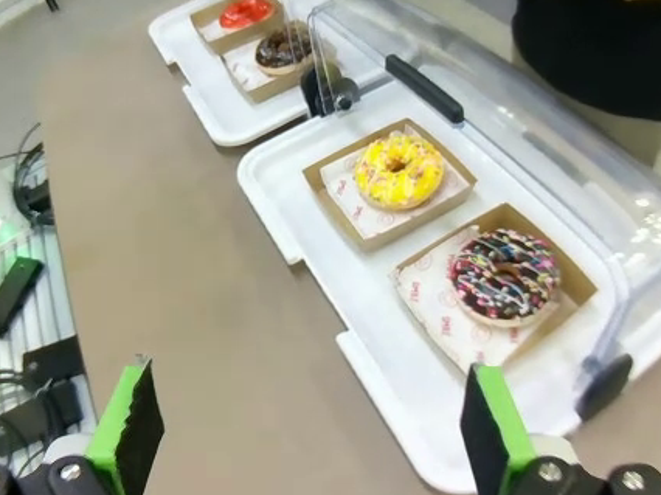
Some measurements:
<question>In terms of actual size, which is smaller: the sprinkled donut near <506, 273> or the box near <368, 227>?
A: the box
B: the sprinkled donut</question>
<answer>B</answer>
<question>From the camera's view, does the sprinkled donut near <506, 273> sit to the right or to the left of the yellow donut near <399, 169>?
A: right
B: left</question>
<answer>A</answer>
<question>Against the sprinkled donut near <506, 273>, is the box near <368, 227> positioned right or left in this shot?
A: left
B: right</question>
<answer>A</answer>
<question>Camera directions only: what left/right, up/down and forward/back move takes the white tray near <413, 384> to the sprinkled donut near <506, 273>?
A: 8 cm to the left; 9 cm down; 0 cm forward
B: 8 cm to the right; 9 cm up; 0 cm forward
C: 8 cm to the left; 9 cm up; 0 cm forward
D: 8 cm to the right; 9 cm down; 0 cm forward</question>
<answer>B</answer>
